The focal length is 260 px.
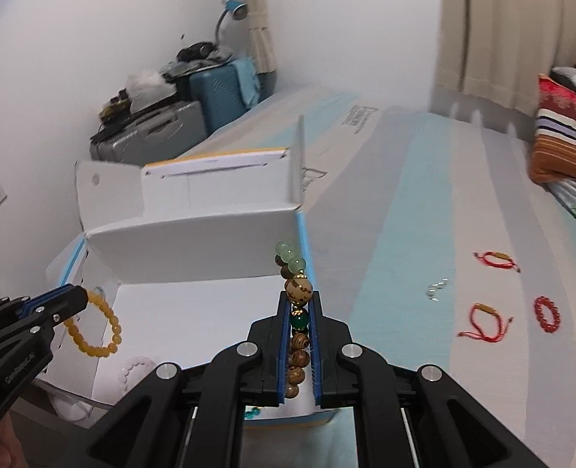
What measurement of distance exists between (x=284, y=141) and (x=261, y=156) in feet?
1.006

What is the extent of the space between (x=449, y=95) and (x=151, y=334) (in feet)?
4.363

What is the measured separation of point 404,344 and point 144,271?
0.391 m

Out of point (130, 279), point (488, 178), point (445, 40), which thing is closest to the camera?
point (130, 279)

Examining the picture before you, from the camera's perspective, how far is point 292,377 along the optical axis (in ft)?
0.320

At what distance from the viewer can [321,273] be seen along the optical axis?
37.9 centimetres

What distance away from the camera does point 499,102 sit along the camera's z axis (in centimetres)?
67.5

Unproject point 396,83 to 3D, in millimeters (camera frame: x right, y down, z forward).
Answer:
(490, -698, 960)

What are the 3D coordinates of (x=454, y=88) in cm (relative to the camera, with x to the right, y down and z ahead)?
(66.9, -60.0, 75.9)

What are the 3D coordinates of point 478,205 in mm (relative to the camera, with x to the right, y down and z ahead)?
(464, -72, 499)

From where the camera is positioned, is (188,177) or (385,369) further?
(188,177)

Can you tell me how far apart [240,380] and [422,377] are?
5.2 cm

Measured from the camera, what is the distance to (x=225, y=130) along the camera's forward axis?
86.4 centimetres

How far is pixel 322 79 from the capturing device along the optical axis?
110.7 cm

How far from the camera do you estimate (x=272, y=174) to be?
51.8 cm

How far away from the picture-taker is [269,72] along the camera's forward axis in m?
1.112

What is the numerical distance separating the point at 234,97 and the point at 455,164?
0.936 meters

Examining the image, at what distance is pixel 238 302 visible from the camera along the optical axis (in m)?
0.349

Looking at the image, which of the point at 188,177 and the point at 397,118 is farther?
the point at 397,118

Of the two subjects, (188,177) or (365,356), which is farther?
(188,177)

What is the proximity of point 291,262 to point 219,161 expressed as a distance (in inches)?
17.69

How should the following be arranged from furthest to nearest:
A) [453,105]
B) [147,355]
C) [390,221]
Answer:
[453,105] > [390,221] > [147,355]

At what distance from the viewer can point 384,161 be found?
2.193 ft
